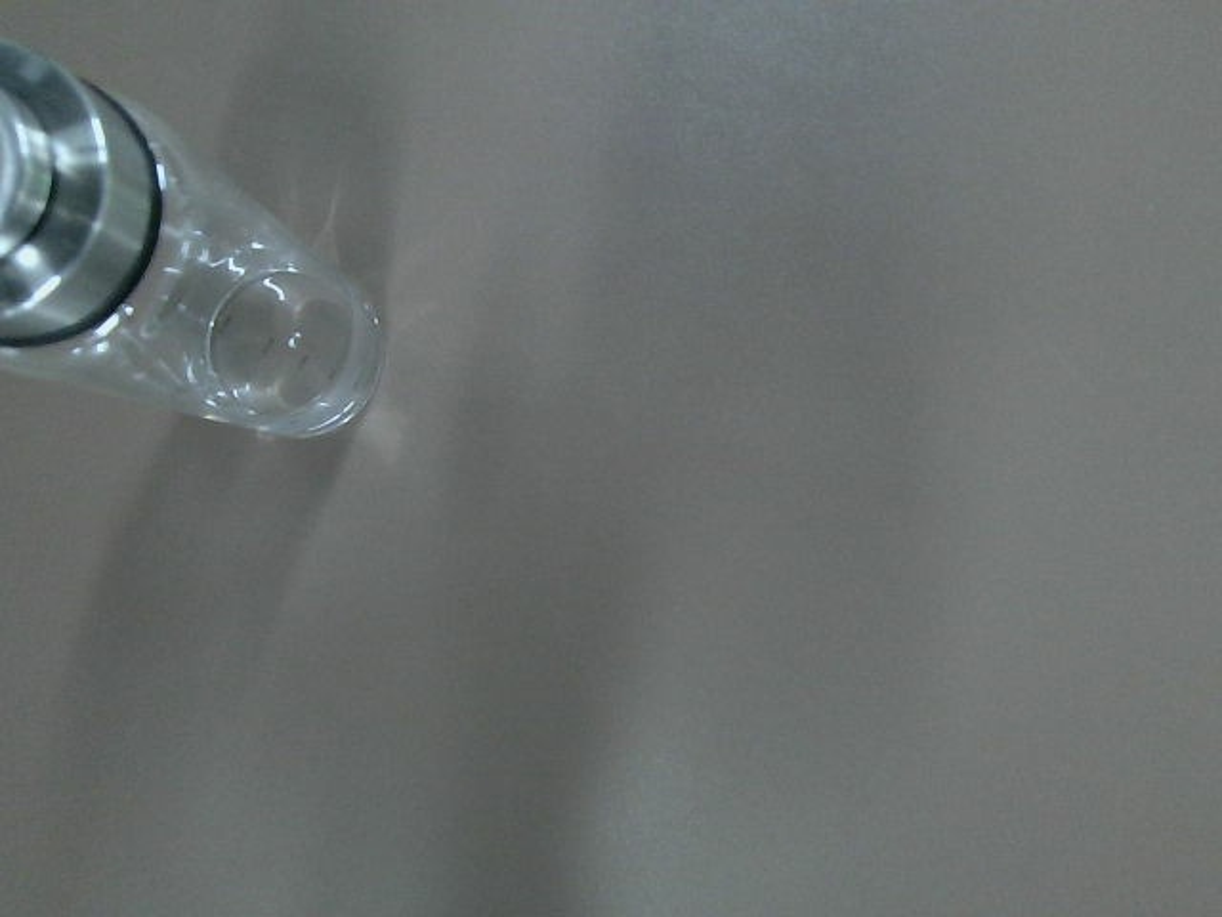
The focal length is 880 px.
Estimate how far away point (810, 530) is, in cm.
31.6
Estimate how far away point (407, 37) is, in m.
0.321
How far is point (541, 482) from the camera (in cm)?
31.6
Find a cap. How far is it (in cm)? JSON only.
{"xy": [79, 170], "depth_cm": 15.3}
